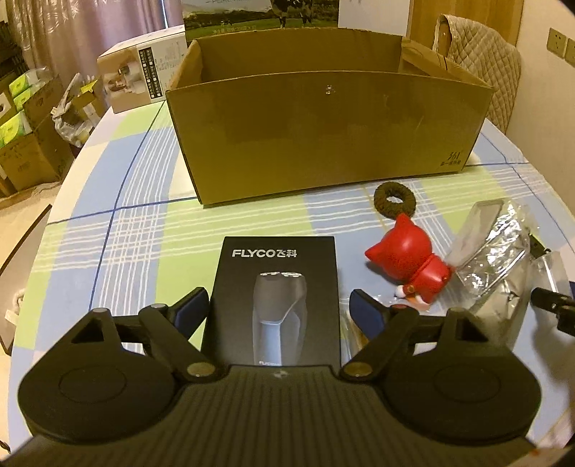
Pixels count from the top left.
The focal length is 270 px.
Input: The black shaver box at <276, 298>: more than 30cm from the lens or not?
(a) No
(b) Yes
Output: a
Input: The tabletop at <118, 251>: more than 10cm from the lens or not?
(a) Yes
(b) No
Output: a
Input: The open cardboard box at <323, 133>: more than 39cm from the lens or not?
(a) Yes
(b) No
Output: b
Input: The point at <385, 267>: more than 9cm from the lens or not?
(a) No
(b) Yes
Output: b
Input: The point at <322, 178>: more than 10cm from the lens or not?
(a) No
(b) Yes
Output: b
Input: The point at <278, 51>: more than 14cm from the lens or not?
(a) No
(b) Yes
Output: b
